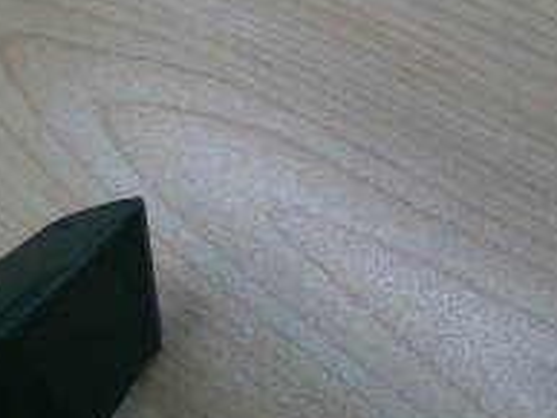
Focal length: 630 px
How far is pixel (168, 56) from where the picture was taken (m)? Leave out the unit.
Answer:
0.125
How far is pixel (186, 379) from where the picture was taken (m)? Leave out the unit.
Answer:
0.099
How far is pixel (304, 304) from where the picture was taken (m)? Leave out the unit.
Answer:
0.100
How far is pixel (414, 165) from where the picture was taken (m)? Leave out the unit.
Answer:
0.106
